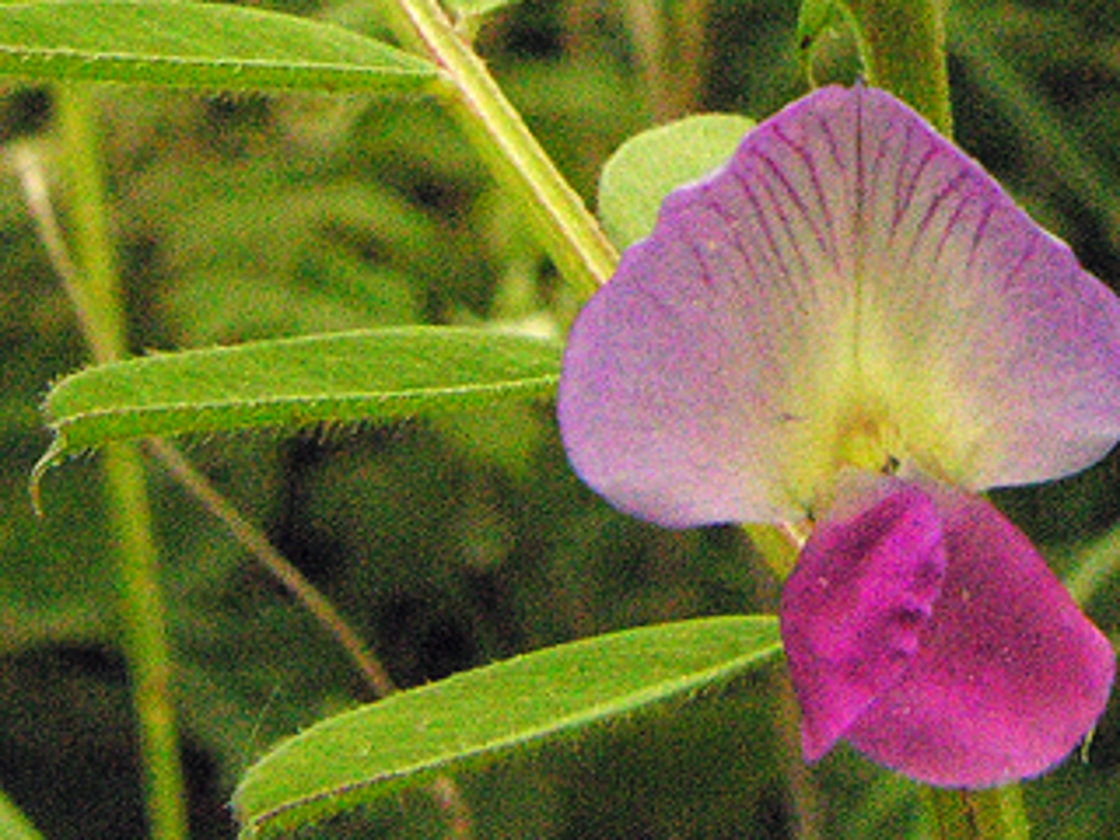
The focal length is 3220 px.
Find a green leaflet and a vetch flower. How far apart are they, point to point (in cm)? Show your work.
Green leaflet: pixel (491, 715), depth ≈ 11.1 cm
Vetch flower: pixel (869, 425), depth ≈ 11.1 cm
Gap across the image ≈ 1.6 cm
Depth gap = 11.1 − 11.1 = 0.0 cm
Total distance = √(gap across the image² + depth gap²) = √(1.6² + 0.0²) = 1.6 cm
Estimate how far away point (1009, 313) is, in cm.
10.4
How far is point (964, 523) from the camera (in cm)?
10.7
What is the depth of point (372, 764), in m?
0.108
